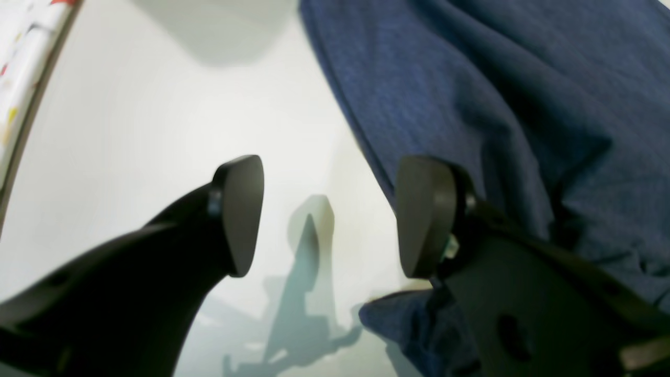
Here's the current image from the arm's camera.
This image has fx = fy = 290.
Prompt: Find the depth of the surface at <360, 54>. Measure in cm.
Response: 20.3

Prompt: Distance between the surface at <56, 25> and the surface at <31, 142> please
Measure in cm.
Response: 8.3

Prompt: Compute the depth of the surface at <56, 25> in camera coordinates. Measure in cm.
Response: 19.0

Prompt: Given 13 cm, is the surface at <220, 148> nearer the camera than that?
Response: Nope

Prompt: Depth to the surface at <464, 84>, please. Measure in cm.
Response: 19.9

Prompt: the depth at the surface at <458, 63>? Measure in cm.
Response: 20.2

